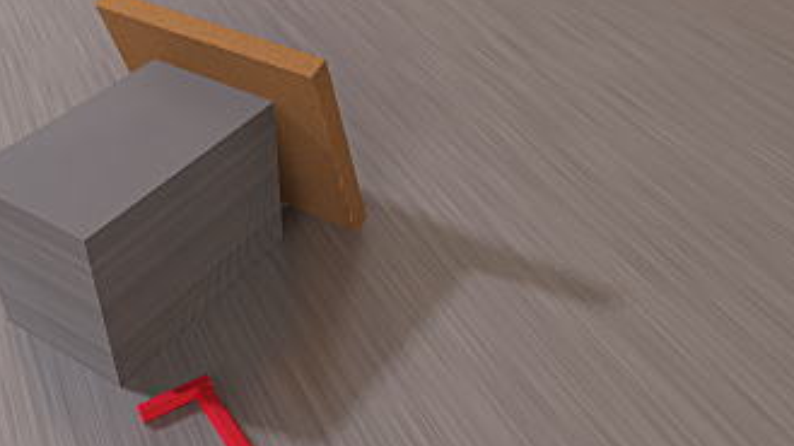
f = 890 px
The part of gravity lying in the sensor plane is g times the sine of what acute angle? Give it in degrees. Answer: approx. 51°
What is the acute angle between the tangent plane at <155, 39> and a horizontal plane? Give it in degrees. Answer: approx. 73°
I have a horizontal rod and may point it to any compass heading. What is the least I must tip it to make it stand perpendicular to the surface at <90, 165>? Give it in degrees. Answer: approx. 90°
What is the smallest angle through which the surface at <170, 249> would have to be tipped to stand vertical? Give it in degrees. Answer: approx. 0°
